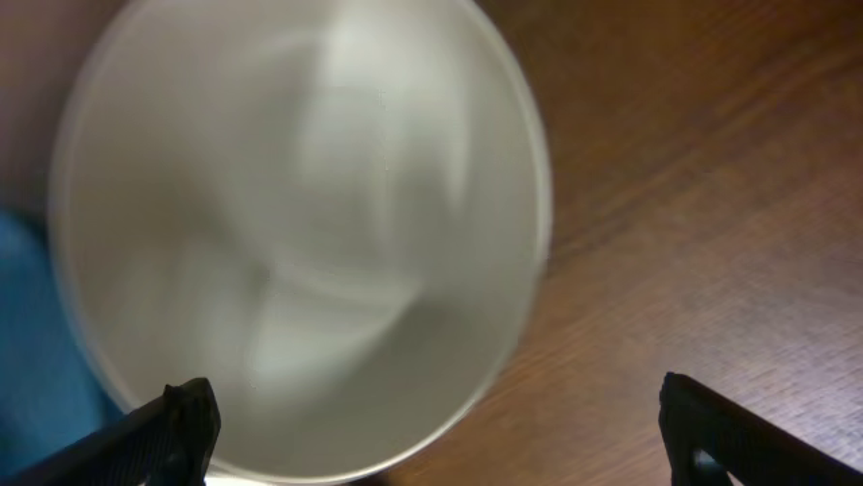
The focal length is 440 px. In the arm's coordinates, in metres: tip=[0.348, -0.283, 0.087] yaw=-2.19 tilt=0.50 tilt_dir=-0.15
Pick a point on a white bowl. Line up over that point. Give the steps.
White bowl: at (301, 195)
Spot straight below the gripper: (480, 326)
Error right in the image ≈ -0.087 m
Error up in the image ≈ 0.057 m
Image right, in the arm's axes = (cos(yaw), sin(yaw)) = (cos(-2.19), sin(-2.19)) = (-0.580, -0.814)
Image up, in the arm's axes = (-sin(yaw), cos(yaw)) = (0.814, -0.580)
Move = error right · image right + error up · image up = -0.087 · (-0.580, -0.814) + 0.057 · (0.814, -0.580) = (0.097, 0.038) m
Target = tip + move = (0.348, -0.283) + (0.097, 0.038) = (0.445, -0.245) m
Length of the move = √(0.097² + 0.038²) = 0.104 m
Lined up before moving (within 0.02 m)? 0.104 ≥ 0.02, so no
